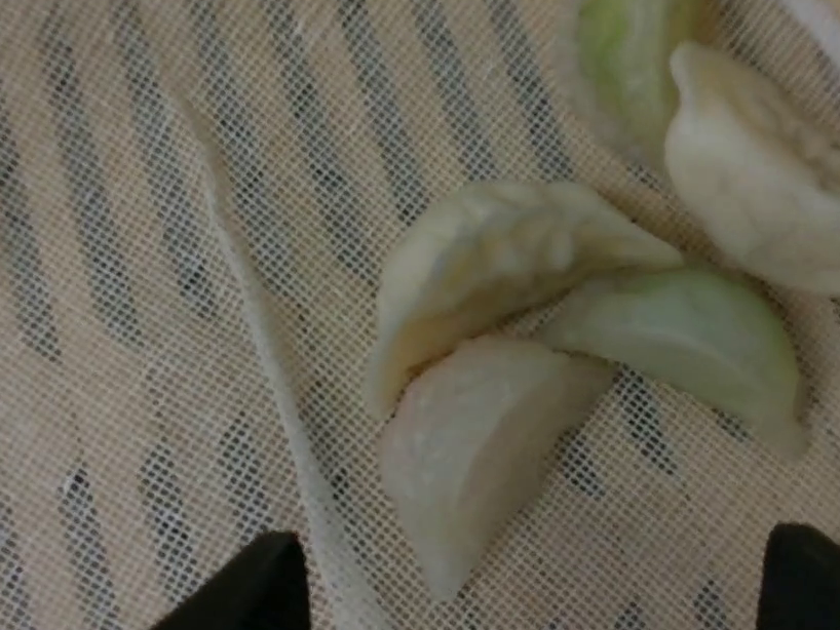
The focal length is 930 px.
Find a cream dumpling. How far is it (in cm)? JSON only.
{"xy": [495, 269], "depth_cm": 15.1}
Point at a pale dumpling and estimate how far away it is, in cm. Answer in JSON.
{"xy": [463, 453], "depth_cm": 14.7}
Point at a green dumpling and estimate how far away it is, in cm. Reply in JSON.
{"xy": [681, 346], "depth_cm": 15.5}
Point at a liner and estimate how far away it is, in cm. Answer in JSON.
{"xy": [84, 381], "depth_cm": 15.8}
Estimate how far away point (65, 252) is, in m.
0.16
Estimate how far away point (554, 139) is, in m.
0.17
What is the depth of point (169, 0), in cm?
17.0
